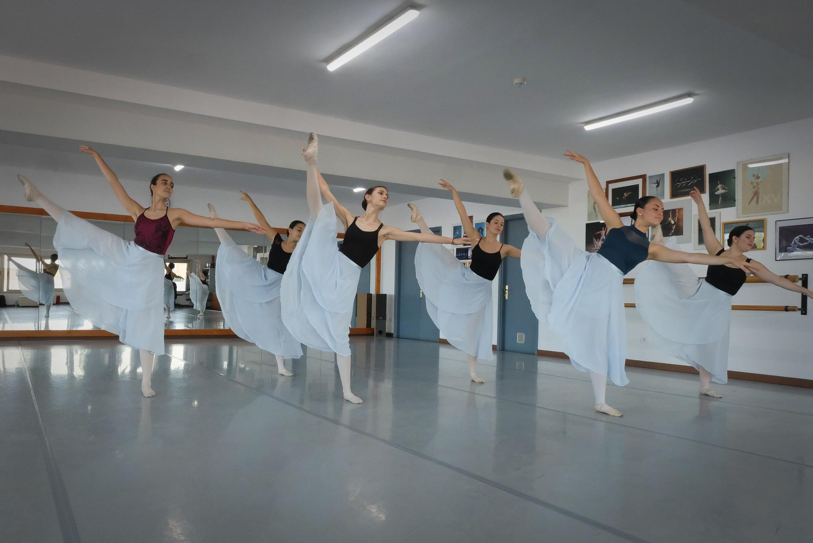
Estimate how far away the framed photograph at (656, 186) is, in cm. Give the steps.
Edge pixels: (661, 173), (661, 199)
Physical span: about 34.3 cm
Span in pixels = 199 - 173 = 26 px
Focal length: about 550 px
Distance = focal length * physical span / span in pixels = 550 * 34.3 / 26 = 725.6 cm
